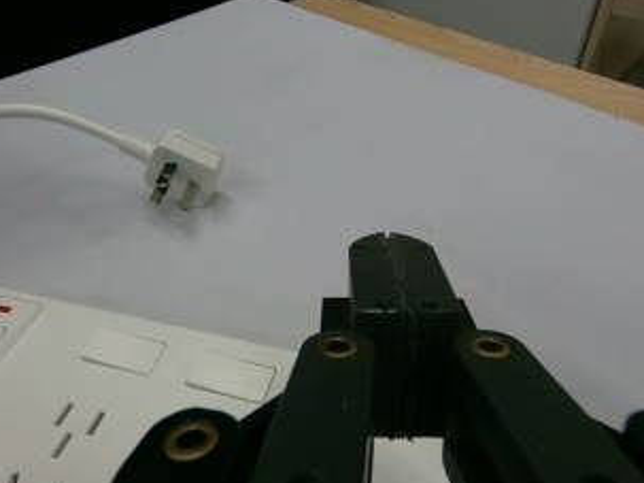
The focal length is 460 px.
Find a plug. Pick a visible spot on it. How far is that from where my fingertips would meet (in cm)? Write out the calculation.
Where the fingertips would meet: at (384, 269), depth ≈ 11.2 cm
Plug: at (183, 169), depth ≈ 24.3 cm
Forward = object depth − fingertip depth = 24.3 − 11.2 = 13.1 cm
Right of the fingertips ≈ -9.5 cm
Down from the fingertips ≈ -4.5 cm
Distance = √(forward² + right² + down²) = √(13.1² + (-9.5)² + (-4.5)²) = 16.8 cm
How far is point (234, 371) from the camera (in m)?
0.163
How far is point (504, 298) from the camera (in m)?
0.211
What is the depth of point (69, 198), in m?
0.275
